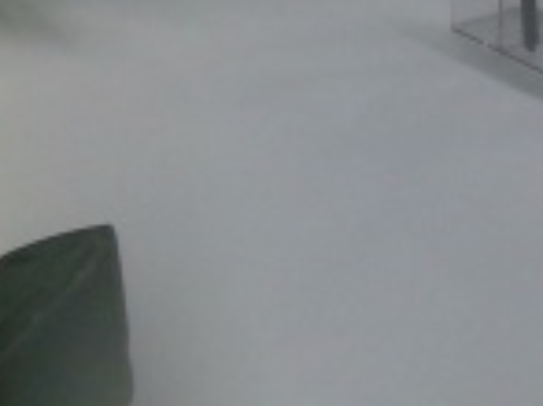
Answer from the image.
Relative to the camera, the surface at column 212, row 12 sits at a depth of 46.3 centimetres.
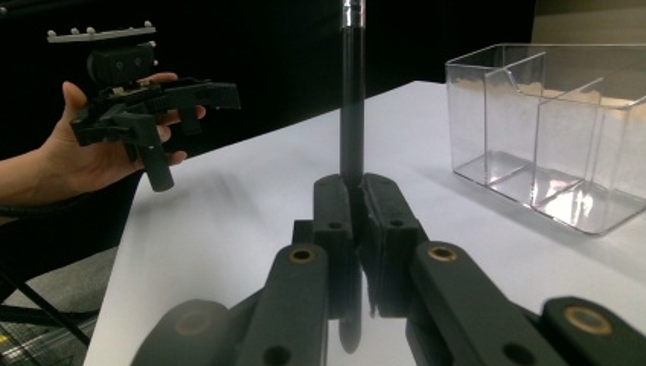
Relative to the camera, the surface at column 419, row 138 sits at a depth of 38.6 centimetres.
